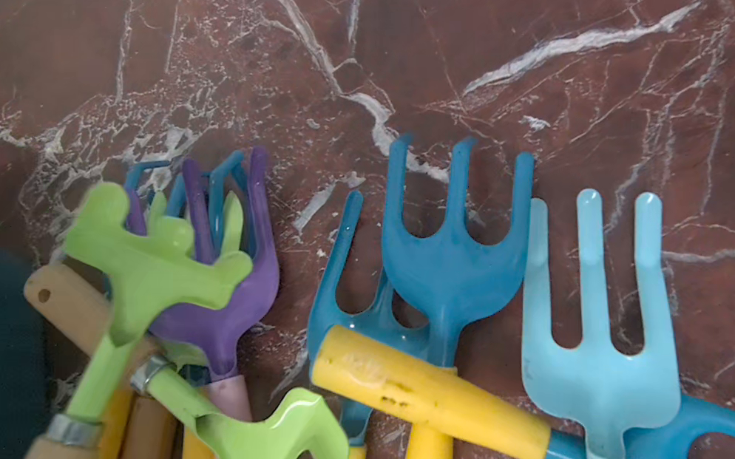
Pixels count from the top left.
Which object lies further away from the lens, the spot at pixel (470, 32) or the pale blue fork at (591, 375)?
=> The more distant is the spot at pixel (470, 32).
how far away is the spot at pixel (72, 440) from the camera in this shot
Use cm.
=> Its depth is about 22.4 centimetres.
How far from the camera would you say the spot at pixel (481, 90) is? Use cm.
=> About 27.6 centimetres.
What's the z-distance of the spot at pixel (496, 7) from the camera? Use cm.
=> Around 28.3 centimetres.
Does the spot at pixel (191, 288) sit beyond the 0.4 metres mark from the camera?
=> no
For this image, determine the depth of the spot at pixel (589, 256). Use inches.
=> The depth is 8.9 inches.
